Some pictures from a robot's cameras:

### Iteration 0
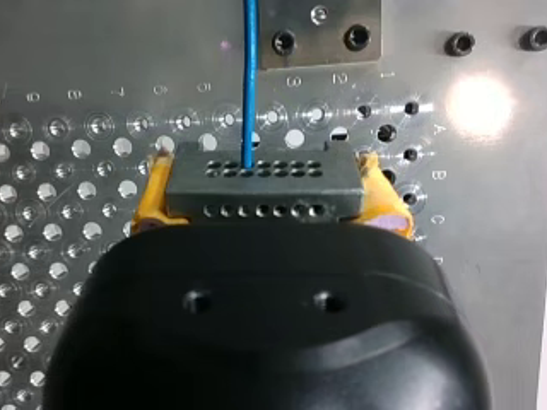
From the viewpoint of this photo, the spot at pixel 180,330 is 0.064 m away.
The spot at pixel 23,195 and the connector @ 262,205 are 0.179 m apart.
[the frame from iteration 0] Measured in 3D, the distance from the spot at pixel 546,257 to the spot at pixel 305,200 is 0.175 m.

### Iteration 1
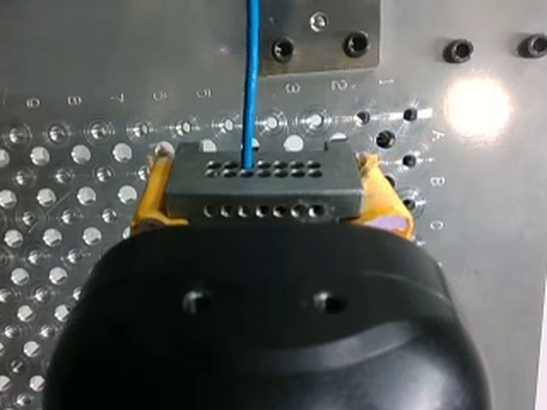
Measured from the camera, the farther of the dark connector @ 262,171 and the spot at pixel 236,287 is the dark connector @ 262,171.
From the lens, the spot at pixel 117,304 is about 0.073 m away.

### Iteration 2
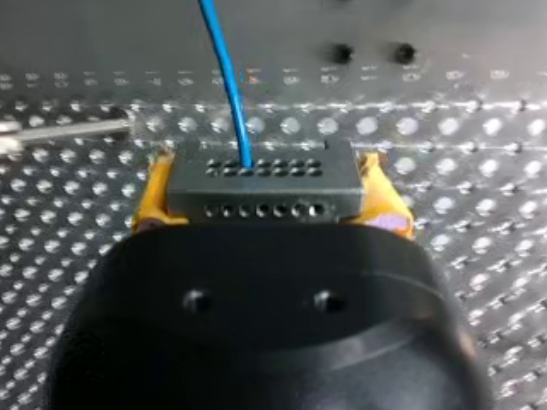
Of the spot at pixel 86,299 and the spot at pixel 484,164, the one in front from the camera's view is the spot at pixel 86,299.
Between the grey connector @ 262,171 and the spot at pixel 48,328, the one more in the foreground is the grey connector @ 262,171.
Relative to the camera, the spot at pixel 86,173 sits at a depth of 0.316 m.
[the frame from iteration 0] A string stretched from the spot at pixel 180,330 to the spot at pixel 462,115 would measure 0.195 m.
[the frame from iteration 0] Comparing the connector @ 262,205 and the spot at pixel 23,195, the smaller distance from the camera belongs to the connector @ 262,205.
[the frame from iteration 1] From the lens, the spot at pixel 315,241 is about 0.084 m away.
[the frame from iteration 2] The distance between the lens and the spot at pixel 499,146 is 0.258 m.
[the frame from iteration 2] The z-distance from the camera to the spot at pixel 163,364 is 0.064 m.
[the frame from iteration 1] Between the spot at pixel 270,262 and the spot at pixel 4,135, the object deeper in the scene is the spot at pixel 4,135.
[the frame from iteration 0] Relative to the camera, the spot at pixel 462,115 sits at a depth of 0.227 m.
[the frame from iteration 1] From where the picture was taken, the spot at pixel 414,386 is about 0.066 m away.
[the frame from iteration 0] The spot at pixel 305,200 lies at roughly 0.110 m from the camera.
